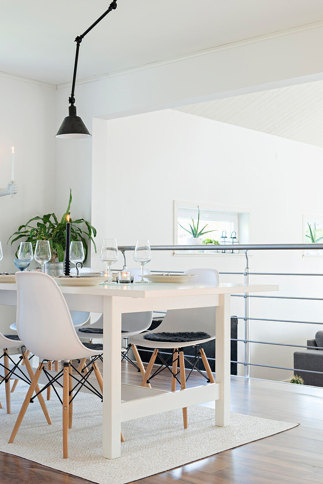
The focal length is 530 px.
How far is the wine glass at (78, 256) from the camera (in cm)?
274.2
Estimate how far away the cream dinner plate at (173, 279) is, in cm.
254.7
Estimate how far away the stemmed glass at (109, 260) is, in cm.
261.5
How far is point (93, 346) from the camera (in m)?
2.562
